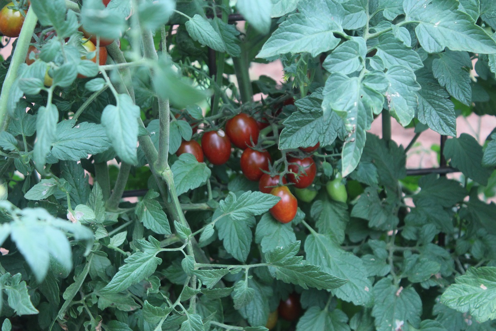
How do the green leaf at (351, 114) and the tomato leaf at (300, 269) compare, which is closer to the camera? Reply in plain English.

The green leaf is closer.

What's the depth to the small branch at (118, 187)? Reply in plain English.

Close to 51.2 centimeters.

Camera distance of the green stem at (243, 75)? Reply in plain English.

The green stem at (243, 75) sits about 60.1 centimeters away.

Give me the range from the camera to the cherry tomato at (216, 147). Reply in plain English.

Around 53.6 centimeters.

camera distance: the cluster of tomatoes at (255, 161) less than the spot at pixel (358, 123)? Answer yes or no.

No

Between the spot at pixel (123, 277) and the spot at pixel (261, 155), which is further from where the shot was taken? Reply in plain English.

I'd go with the spot at pixel (261, 155).

